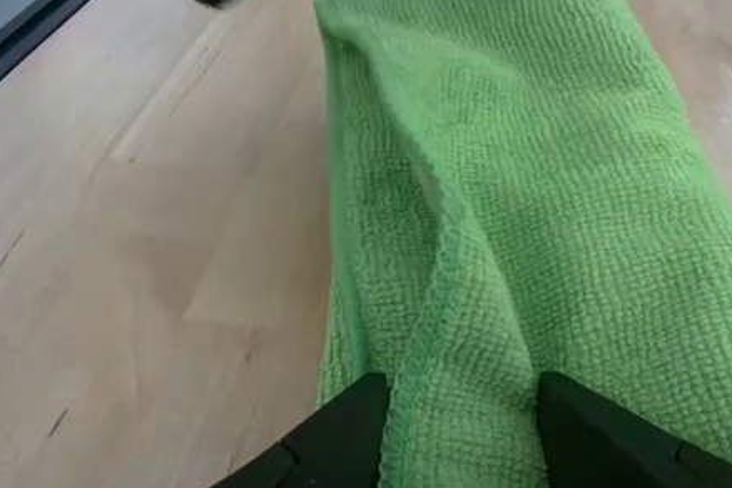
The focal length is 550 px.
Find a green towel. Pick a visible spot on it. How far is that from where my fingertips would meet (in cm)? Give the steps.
Where the fingertips would meet: at (470, 393), depth ≈ 10.9 cm
Green towel: at (543, 244), depth ≈ 12.0 cm
Forward = object depth - fingertip depth = 12.0 - 10.9 = 1.1 cm
Right of the fingertips ≈ 1.7 cm
Down from the fingertips ≈ -3.1 cm
Distance = √(forward² + right² + down²) = √(1.1² + 1.7² + (-3.1)²) = 3.7 cm
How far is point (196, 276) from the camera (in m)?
0.131
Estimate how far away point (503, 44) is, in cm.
15.4
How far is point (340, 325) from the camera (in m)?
0.118
